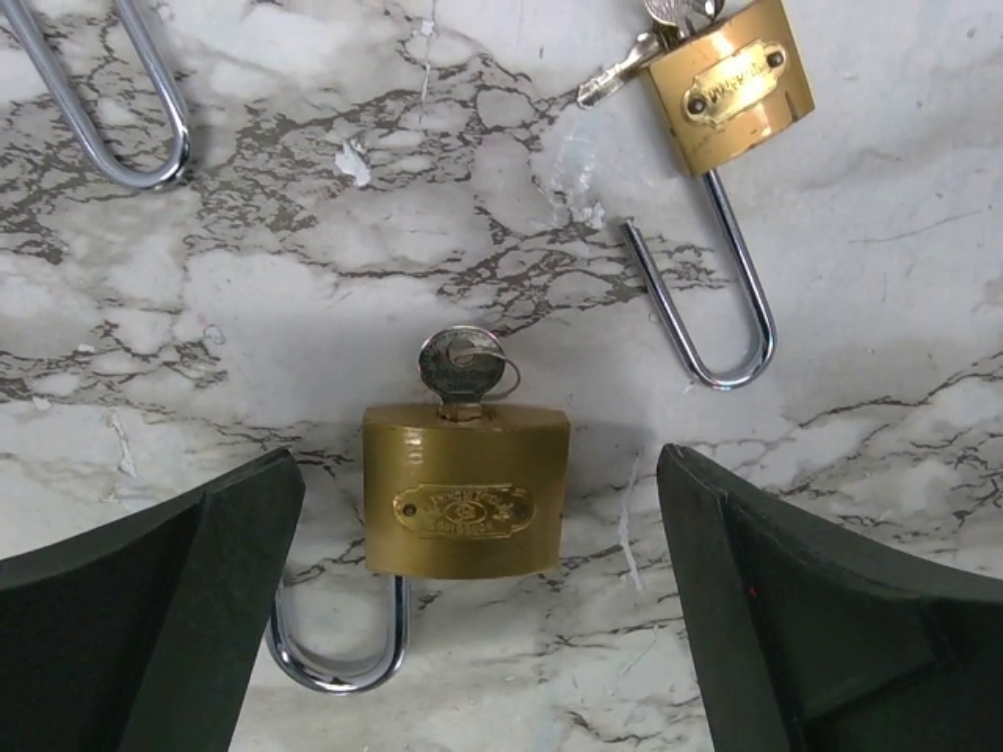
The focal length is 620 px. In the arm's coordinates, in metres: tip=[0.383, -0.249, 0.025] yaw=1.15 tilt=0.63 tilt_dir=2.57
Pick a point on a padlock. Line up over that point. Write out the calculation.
Padlock: at (464, 473)
Going straight down, the gripper lands at: (477, 460)
Gap right in the picture ≈ -0.003 m
Gap up in the picture ≈ 0.002 m
Picture right, in the arm's axes = (cos(yaw), sin(yaw)) = (cos(1.15), sin(1.15)) = (0.408, 0.913)
Picture up, in the arm's axes = (-sin(yaw), cos(yaw)) = (-0.913, 0.408)
Move = gap right × picture right + gap up × picture up = -0.003 × (0.408, 0.913) + 0.002 × (-0.913, 0.408) = (-0.003, -0.002) m
New position = tip + move = (0.383, -0.249) + (-0.003, -0.002) = (0.380, -0.251) m
Length of the move = √((-0.003)² + (-0.002)²) = 0.004 m
Lined up already (within 0.02 m)? 0.004 < 0.02, so yes
